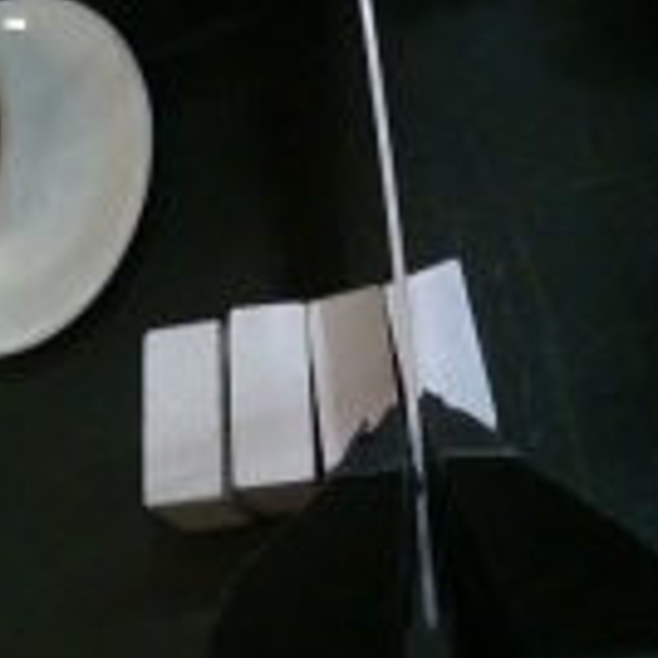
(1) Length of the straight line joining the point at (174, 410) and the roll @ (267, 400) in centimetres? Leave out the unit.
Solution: 2.7
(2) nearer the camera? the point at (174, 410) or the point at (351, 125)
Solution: point at (174, 410)
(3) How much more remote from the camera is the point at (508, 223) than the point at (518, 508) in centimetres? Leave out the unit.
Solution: 15.3
